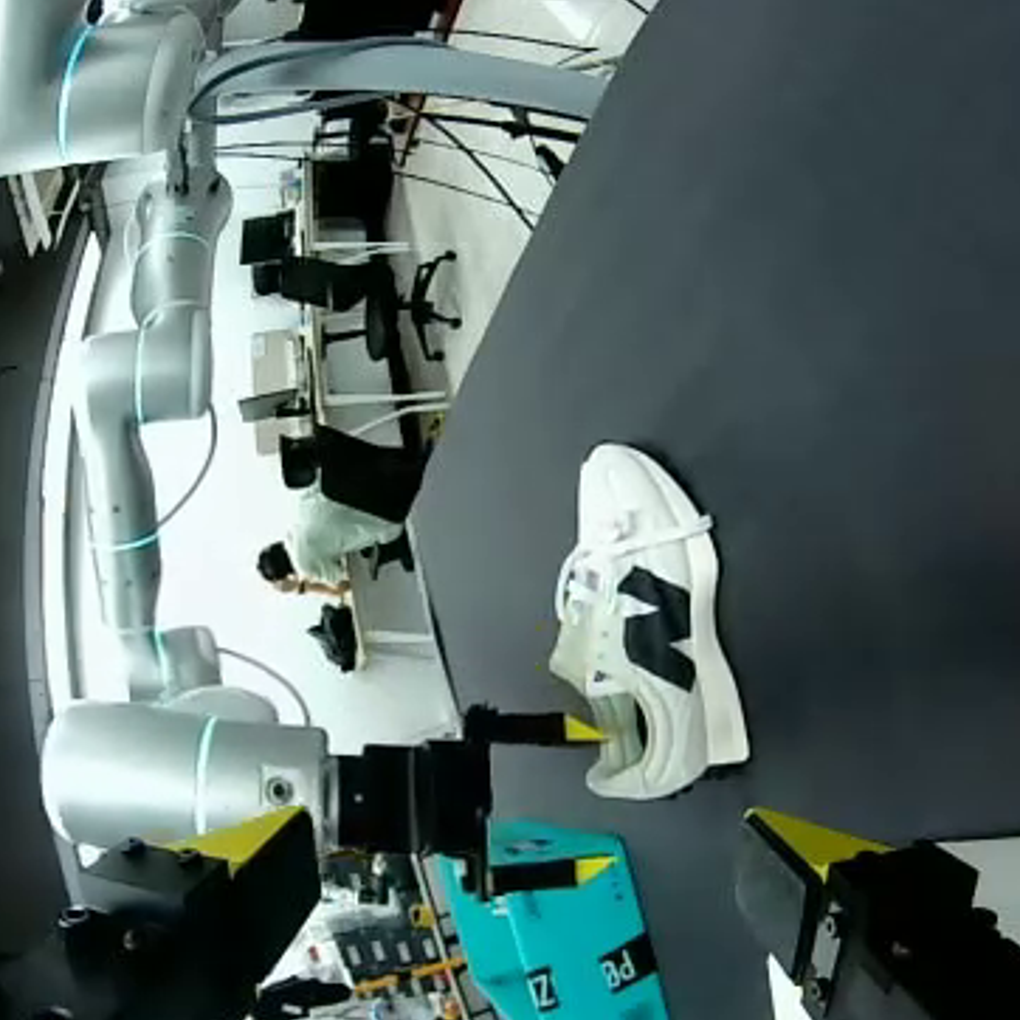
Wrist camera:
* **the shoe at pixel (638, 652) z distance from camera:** 0.425 m.
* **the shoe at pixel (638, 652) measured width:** 0.119 m.
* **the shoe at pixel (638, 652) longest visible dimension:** 0.283 m.
